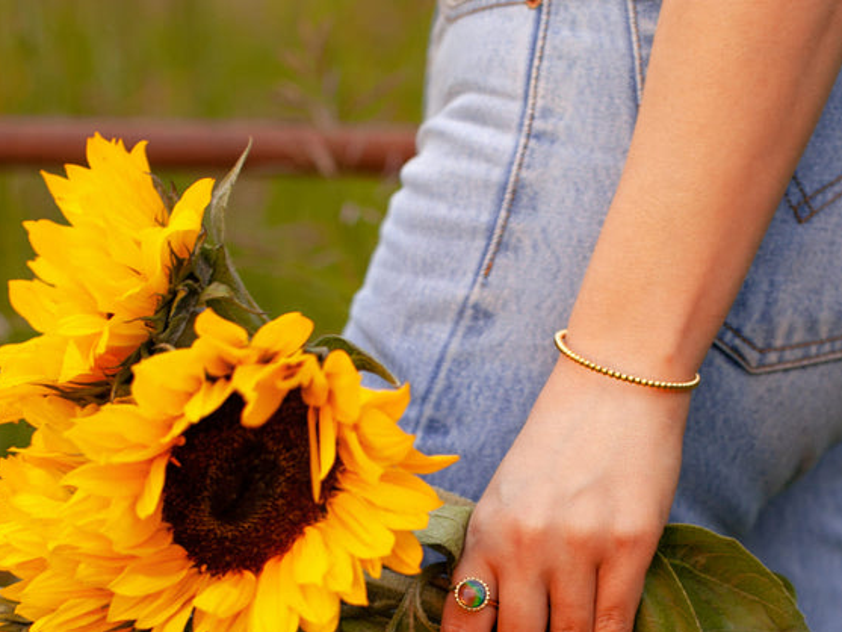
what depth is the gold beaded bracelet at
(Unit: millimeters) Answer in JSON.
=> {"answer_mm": 737}
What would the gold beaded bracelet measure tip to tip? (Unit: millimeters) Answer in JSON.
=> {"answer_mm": 59}
